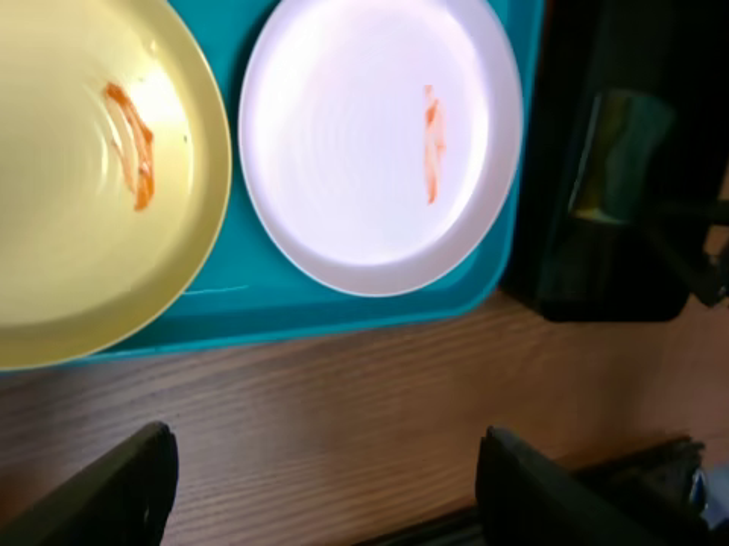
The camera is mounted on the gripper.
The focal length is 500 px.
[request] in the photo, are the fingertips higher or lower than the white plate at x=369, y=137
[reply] Lower.
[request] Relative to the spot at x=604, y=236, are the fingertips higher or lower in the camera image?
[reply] Lower.
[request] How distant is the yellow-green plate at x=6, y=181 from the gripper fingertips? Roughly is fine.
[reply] 0.20 m.
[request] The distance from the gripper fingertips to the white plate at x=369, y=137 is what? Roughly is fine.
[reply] 0.23 m.
